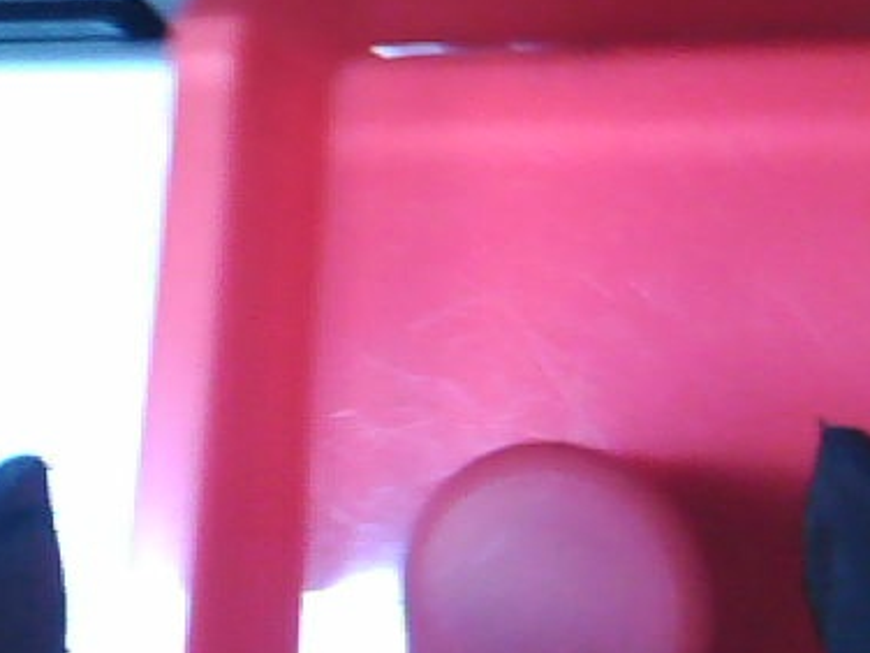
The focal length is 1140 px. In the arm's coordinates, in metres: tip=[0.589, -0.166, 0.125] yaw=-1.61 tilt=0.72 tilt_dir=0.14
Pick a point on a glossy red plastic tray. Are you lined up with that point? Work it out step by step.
Glossy red plastic tray: at (244, 387)
Where the gripper would land if it went straight down: (483, 549)
Error right in the image: about -0.049 m
Error up in the image: about 0.033 m
Image right, in the arm's axes = (cos(yaw), sin(yaw)) = (cos(-1.61), sin(-1.61)) = (-0.039, -0.999)
Image up, in the arm's axes = (-sin(yaw), cos(yaw)) = (0.999, -0.039)
Move = error right * image right + error up * image up = -0.049 * (-0.039, -0.999) + 0.033 * (0.999, -0.039) = (0.035, 0.048) m
New position = tip + move = (0.589, -0.166) + (0.035, 0.048) = (0.624, -0.118) m
Distance to move = sqrt(0.035^2 + 0.048^2) = 0.059 m
Lined up (within 0.02 m)? 0.059 >= 0.02, so no
